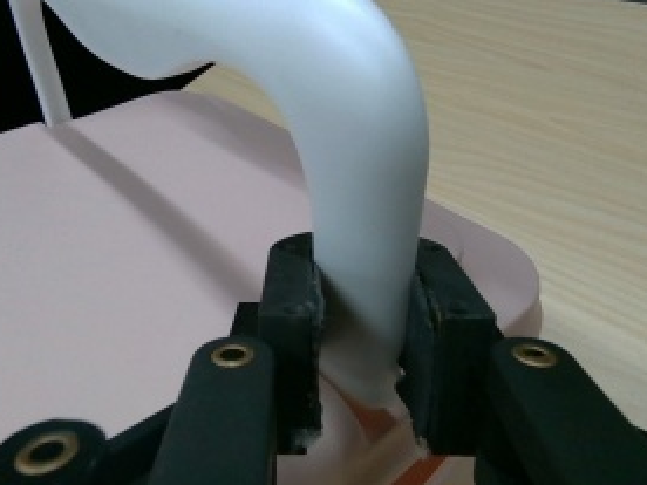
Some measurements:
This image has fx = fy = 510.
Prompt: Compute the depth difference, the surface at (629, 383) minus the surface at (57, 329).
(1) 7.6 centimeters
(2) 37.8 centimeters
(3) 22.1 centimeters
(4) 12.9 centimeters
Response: 4

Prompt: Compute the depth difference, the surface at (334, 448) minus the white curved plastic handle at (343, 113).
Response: 2.3 centimeters.

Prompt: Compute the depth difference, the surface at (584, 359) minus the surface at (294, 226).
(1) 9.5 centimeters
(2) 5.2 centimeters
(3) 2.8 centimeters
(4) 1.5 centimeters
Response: 1

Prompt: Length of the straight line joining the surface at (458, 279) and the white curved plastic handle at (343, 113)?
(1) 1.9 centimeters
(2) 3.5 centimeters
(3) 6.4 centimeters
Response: 2

